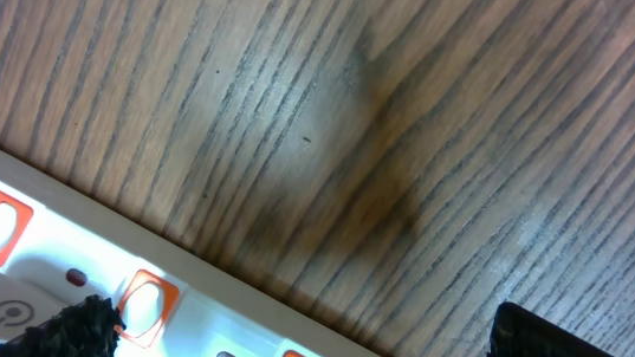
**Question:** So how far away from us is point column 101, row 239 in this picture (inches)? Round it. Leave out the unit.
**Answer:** 5

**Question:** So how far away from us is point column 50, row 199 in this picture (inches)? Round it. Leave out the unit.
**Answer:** 5

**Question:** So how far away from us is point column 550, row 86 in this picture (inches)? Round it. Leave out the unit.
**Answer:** 5

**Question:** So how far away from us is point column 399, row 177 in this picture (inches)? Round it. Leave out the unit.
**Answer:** 5

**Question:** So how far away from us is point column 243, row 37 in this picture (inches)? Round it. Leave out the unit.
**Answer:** 5

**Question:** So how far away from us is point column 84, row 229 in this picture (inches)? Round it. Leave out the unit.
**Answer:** 5

